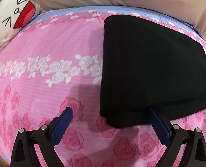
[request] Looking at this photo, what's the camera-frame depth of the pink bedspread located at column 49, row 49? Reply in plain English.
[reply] Somewhere near 19.3 cm.
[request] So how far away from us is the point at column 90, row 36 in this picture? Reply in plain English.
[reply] Close to 21.1 cm.
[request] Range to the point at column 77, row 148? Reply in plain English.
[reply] Approximately 9.8 cm.
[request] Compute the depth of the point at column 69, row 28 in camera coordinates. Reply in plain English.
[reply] 23.8 cm, roughly.
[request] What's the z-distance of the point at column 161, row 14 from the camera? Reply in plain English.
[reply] The depth is 31.1 cm.
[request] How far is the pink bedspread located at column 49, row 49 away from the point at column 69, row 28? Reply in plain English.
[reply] roughly 9.9 cm
